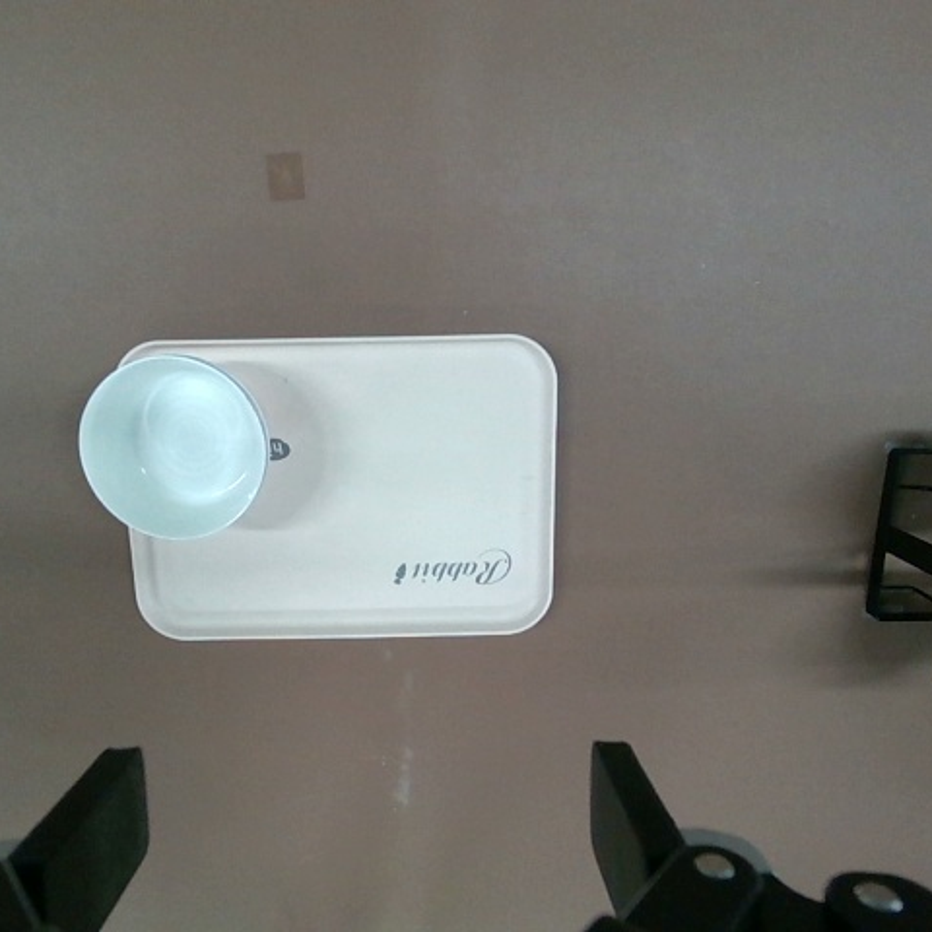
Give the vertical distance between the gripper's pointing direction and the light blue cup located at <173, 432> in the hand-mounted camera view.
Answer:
up: 6.0cm
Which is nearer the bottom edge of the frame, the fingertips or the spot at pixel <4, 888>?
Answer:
the spot at pixel <4, 888>
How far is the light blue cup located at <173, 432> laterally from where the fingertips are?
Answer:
left: 16.0cm
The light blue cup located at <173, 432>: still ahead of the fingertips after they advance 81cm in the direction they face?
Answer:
no
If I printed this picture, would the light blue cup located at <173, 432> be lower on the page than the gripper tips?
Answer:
no
